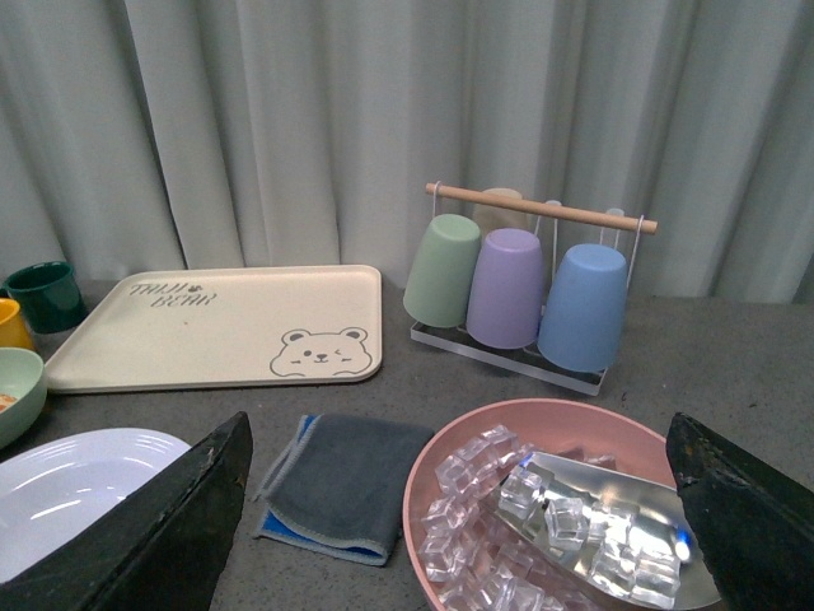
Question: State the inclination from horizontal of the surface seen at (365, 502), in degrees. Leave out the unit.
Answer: 8

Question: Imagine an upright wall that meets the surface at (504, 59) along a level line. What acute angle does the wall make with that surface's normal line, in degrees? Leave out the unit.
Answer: 88

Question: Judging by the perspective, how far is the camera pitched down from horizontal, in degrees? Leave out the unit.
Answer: 29

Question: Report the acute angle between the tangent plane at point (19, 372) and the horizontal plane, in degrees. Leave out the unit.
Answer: 61

